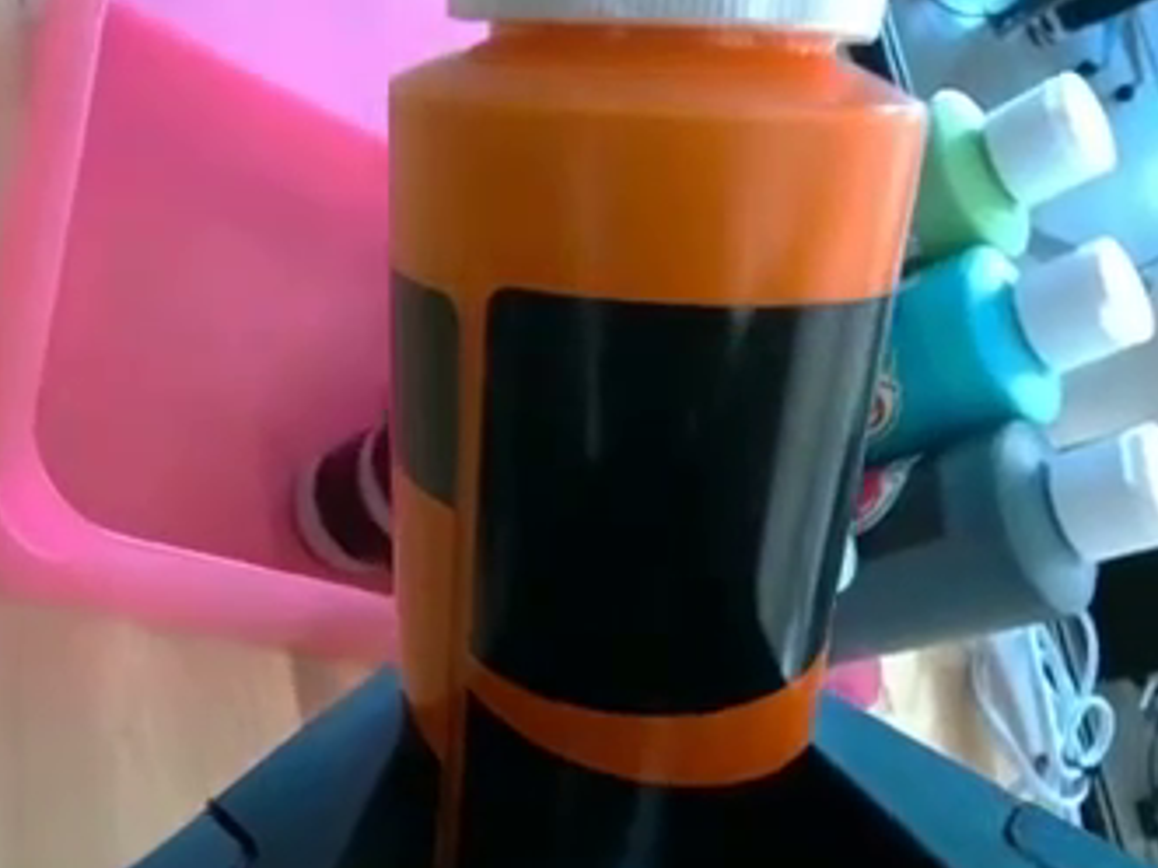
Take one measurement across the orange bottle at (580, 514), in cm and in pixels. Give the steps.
Real span ~ 3.0 cm
Opposite edges: (397, 514), (844, 514)
Span in pixels = 844 - 397 = 447 px
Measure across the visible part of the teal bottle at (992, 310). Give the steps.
Real span ~ 4.6 cm
Opposite edges: (977, 246), (1019, 420)
Span in pixels = sqrt((1019 - 977)**2 + (420 - 246)**2) = 179 px
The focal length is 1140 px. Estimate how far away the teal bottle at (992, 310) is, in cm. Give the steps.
Depth = focal length * real span / span in pixels = 1140 * 4.6 / 179 = 29.3 cm
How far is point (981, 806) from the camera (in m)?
0.074
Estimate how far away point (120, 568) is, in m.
0.203
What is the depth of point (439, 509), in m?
0.075
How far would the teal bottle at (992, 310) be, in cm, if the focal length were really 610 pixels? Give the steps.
Depth = focal length * real span / span in pixels = 610 * 4.6 / 179 = 15.7 cm
